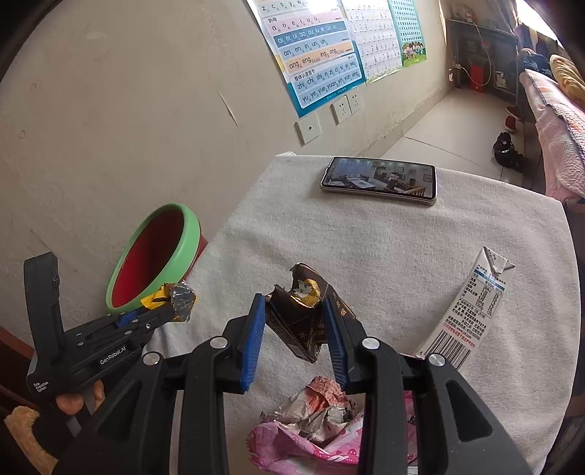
(1) Which is closer to the camera if you compare the spot at pixel 300,275 and the spot at pixel 219,170?
A: the spot at pixel 219,170 B: the spot at pixel 300,275
Solution: B
(2) Tell me by how much the spot at pixel 325,137 is farther from the camera than the spot at pixel 419,354.
A: 24 in B: 5 in C: 11 in
Solution: A
(3) Where along the depth axis is the spot at pixel 115,353, counting from the camera?
A: 1 in B: 4 in C: 2 in D: 3 in
Solution: B
